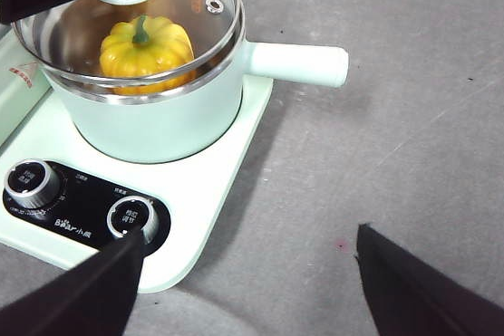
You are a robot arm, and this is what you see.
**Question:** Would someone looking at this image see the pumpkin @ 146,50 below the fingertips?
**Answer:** No

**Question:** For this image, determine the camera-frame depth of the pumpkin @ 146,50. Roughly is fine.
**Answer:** 0.33 m

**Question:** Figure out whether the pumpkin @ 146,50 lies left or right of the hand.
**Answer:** Left

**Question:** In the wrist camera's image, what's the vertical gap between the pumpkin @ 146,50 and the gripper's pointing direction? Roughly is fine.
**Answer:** Up 0.02 m

